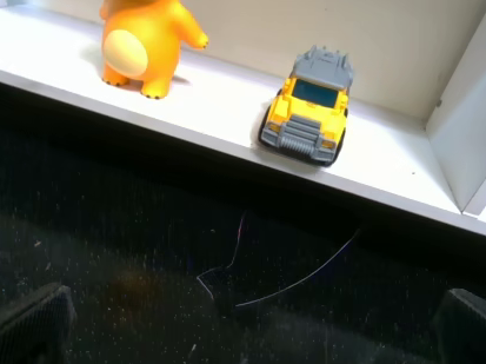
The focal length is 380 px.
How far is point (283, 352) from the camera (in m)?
0.264
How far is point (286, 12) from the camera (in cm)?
42.0
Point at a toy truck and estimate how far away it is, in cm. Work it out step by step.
Pixel: (301, 131)
Endpoints: (279, 92), (347, 114)
Apparent size = √((347 - 279)² + (114 - 92)²) = 71 px
Physical size ≈ 5.2 cm
Distance from the camera = focal length · physical size / apparent size = 380 · 5.2 / 71 = 27.8 cm
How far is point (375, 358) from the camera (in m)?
0.275
